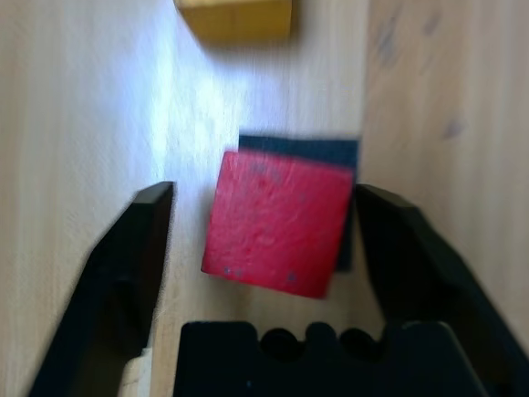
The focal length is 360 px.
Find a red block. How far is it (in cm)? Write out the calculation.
Pixel: (278, 214)
Edge pixels: (213, 209), (341, 235)
Size in pixels = √((341 − 213)² + (235 − 209)²) = 131 px
Real size ≈ 4.4 cm
Distance = focal length × real size / size in pixels = 360 × 4.4 / 131 = 12.1 cm
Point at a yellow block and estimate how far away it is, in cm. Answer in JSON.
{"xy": [232, 0], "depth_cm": 13.0}
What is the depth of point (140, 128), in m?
0.171
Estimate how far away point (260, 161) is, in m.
0.122
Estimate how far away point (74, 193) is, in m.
0.174
